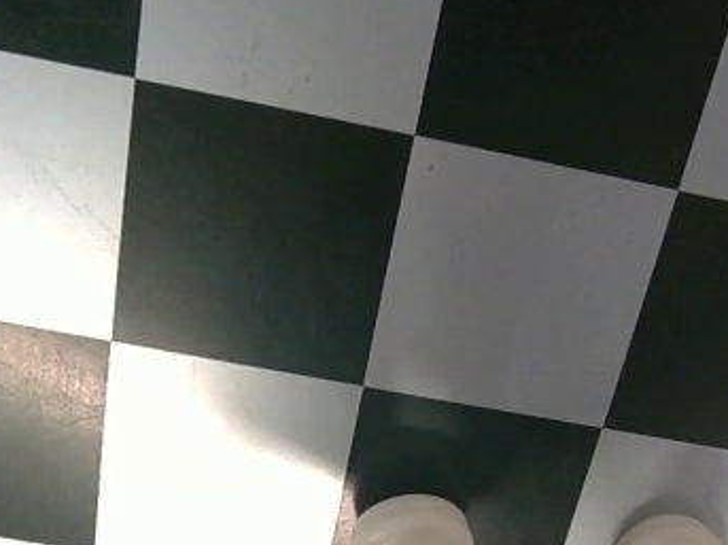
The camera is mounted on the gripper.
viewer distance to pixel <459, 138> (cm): 10
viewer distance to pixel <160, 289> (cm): 10
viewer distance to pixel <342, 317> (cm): 10
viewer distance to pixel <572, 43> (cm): 9
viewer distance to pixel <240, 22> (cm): 9
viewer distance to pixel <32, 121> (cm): 10
